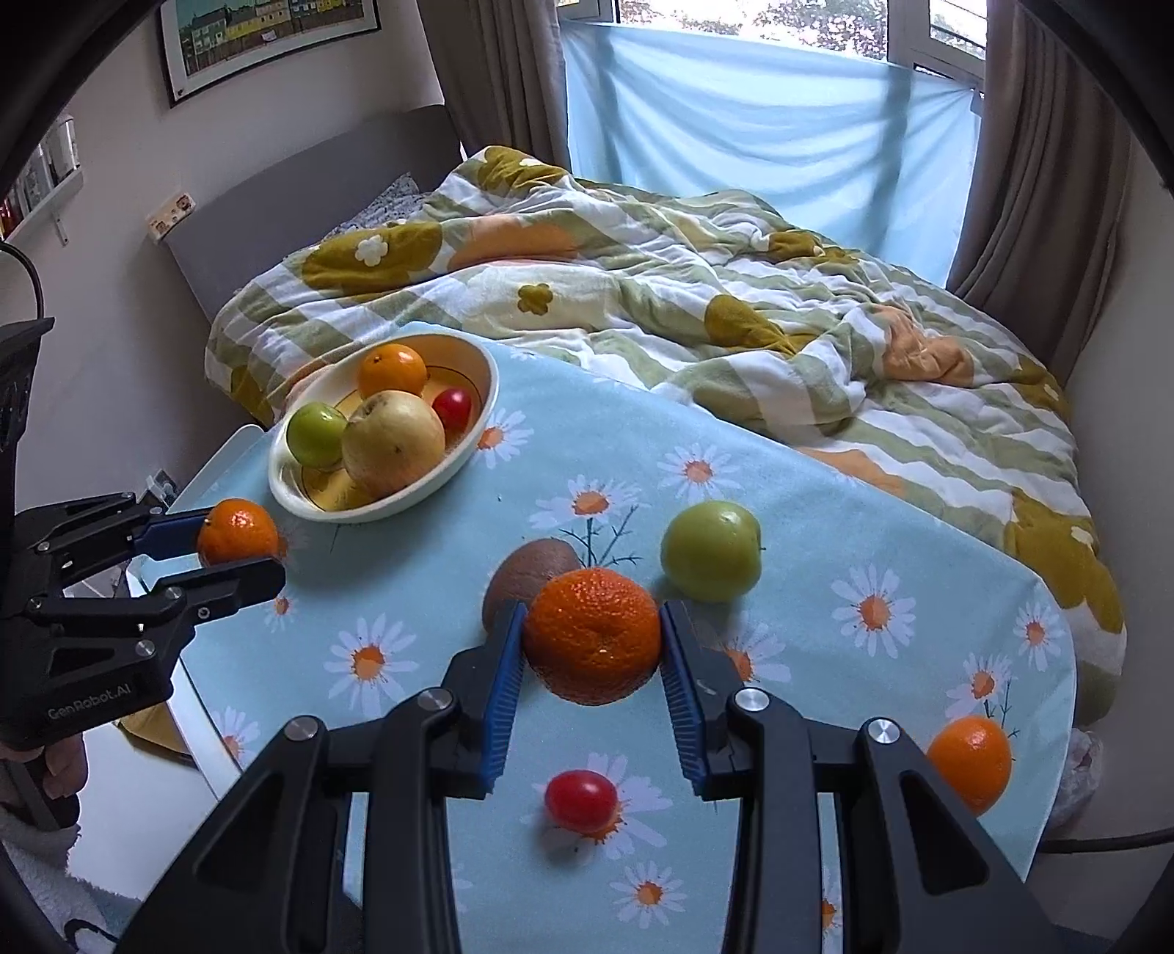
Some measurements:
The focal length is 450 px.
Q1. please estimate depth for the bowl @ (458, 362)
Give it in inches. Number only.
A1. 14.3

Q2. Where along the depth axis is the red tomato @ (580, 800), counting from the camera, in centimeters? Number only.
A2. 16.7

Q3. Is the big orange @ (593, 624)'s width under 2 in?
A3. Yes.

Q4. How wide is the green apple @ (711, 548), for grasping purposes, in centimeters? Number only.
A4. 5.1

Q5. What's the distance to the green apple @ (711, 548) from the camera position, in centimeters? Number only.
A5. 21.4

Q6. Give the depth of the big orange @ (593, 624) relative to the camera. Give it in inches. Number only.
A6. 4.1

